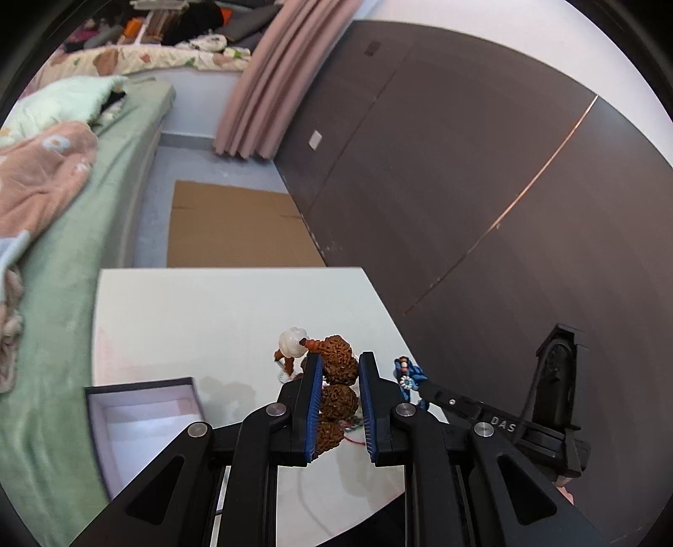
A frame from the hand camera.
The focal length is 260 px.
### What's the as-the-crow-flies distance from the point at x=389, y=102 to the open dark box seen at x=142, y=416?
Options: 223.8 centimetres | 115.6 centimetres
115.6 centimetres

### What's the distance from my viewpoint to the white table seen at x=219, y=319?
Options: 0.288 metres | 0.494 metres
0.288 metres

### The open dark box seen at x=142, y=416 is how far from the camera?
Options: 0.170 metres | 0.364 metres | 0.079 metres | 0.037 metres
0.170 metres

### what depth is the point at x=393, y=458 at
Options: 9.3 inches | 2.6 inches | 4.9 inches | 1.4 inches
2.6 inches

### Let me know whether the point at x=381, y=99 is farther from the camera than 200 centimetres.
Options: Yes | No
No

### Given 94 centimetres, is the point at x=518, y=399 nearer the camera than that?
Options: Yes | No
Yes

